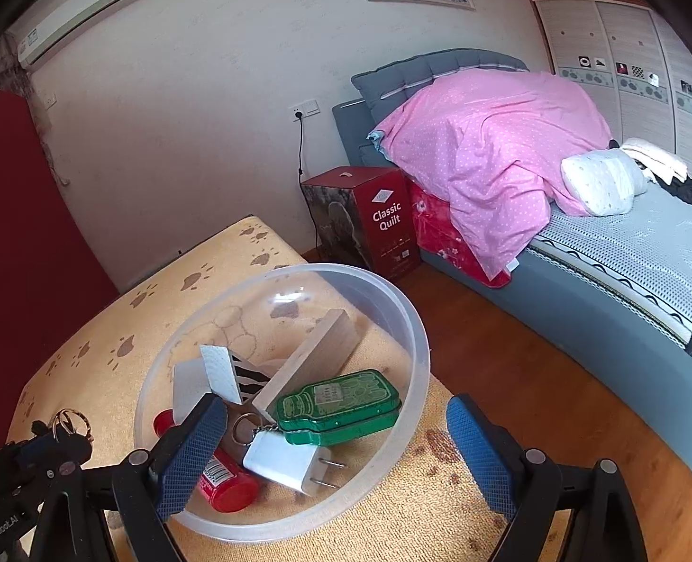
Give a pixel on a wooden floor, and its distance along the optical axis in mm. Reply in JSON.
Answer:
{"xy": [502, 368], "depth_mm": 869}

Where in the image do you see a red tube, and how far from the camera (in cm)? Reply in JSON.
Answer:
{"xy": [223, 482], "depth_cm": 11.7}

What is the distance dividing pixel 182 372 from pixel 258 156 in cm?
149.9

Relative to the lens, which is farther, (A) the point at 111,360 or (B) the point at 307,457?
(A) the point at 111,360

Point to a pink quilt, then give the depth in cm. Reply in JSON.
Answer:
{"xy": [493, 146], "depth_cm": 78.8}

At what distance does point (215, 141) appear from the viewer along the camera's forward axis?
1.317 meters

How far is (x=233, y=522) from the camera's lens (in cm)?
11.6

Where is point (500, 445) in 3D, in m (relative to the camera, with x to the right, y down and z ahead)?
(0.047, 0.048, 0.068)

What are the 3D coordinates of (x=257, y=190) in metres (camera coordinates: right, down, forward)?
(-0.483, -0.510, 1.511)

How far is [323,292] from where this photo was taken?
279 millimetres

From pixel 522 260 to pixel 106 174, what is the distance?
193.6cm

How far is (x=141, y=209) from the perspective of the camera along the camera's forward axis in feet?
4.126

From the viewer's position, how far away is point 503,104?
83.4cm

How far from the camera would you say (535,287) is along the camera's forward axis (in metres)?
0.856

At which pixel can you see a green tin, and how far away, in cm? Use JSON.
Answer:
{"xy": [341, 406], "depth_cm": 13.9}

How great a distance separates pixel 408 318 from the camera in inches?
7.13

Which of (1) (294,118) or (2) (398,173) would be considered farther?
(1) (294,118)

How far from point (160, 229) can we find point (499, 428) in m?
1.690

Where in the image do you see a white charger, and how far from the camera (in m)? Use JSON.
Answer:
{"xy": [284, 463], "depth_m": 0.130}

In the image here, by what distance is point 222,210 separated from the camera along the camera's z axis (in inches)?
57.89

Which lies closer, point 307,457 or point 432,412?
point 307,457

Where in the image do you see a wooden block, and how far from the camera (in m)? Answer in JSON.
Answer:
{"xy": [317, 354], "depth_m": 0.182}

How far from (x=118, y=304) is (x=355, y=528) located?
1.851 feet
